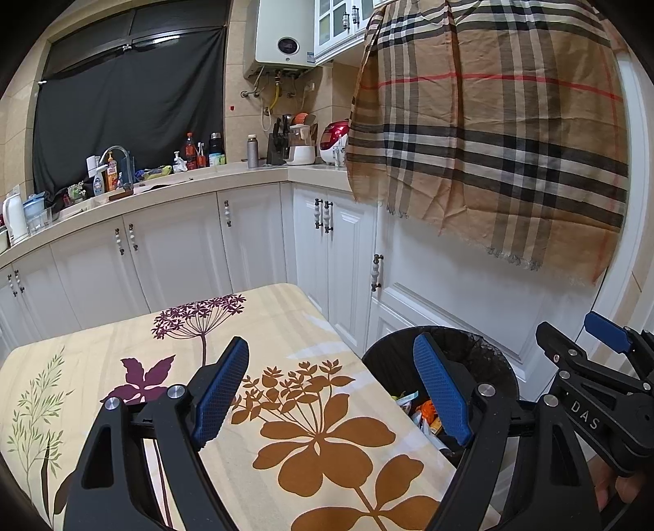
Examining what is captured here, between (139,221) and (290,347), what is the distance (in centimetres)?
93.9

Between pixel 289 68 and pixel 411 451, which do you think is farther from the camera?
pixel 289 68

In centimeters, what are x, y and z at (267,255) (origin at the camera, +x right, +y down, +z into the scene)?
(-30.8, -9.4, 119.7)

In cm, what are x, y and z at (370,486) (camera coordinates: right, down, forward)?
(3.3, 17.5, 15.0)

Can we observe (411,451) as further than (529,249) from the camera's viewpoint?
No

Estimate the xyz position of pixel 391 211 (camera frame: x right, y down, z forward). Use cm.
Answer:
(14.1, -14.6, 55.8)

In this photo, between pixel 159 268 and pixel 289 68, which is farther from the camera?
pixel 289 68

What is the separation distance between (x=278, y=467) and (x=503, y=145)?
507 mm

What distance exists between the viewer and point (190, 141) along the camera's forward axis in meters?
1.233

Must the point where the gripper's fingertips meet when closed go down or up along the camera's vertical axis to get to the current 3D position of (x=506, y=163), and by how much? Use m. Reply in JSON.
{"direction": "up", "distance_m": 0.212}

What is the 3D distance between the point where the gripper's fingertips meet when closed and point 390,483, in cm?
15.0

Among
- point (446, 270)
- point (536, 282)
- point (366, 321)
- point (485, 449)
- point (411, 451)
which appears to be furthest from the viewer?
point (366, 321)

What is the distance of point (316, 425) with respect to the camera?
0.209m

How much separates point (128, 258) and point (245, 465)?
3.449ft

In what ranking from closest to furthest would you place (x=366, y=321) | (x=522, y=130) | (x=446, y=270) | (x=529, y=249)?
(x=522, y=130) < (x=529, y=249) < (x=446, y=270) < (x=366, y=321)

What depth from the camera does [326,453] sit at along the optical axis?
7.16 inches

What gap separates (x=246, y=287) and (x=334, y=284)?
487 mm

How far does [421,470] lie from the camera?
0.158m

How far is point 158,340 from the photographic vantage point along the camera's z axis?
11.88 inches

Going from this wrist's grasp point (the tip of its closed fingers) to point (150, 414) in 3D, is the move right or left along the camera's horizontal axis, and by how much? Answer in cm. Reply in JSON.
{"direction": "left", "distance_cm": 6.2}

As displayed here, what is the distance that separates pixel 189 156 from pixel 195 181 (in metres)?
0.649

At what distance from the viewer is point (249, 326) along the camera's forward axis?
0.344 meters

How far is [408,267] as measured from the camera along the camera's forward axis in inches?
24.97

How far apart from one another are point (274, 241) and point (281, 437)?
106.4 centimetres

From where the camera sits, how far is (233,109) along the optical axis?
1.242 m

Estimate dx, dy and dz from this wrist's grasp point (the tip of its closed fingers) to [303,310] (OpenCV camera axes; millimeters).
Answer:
(-41, 20, 251)

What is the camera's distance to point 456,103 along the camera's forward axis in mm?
320
